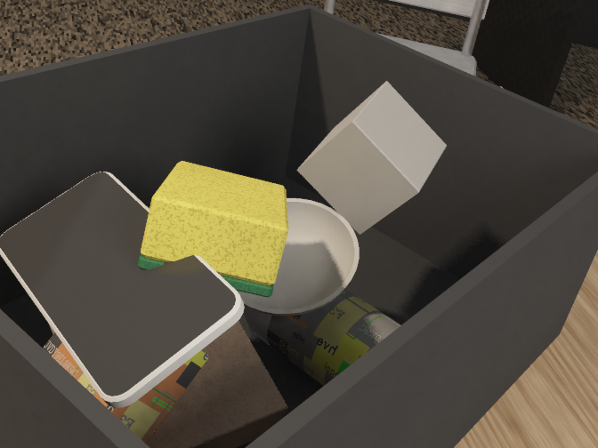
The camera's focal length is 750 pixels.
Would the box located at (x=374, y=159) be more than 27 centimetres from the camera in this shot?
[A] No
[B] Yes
B
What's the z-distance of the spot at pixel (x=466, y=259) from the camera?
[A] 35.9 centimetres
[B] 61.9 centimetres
B
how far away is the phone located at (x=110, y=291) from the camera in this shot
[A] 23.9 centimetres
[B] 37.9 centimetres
B
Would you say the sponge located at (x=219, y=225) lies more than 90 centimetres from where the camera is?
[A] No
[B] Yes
A
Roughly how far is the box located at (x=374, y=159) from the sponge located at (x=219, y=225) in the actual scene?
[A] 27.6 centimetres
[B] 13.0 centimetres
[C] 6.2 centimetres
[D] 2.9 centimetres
B
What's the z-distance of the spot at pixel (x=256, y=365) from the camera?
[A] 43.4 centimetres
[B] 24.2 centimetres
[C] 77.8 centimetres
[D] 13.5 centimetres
A
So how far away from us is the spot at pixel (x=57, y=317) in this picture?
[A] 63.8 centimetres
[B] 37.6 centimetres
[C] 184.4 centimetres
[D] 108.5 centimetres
B
